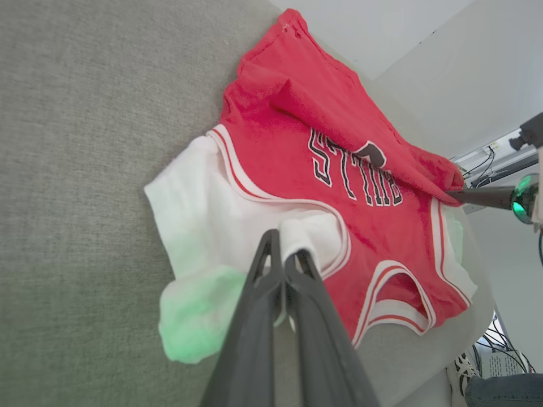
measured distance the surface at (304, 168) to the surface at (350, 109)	12.7 cm.
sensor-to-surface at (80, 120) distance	15.2 cm.
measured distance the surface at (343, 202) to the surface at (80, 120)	21.1 cm.
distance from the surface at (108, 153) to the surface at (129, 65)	6.8 cm.
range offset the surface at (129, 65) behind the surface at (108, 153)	2.6 cm.
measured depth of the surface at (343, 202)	26.5 cm.
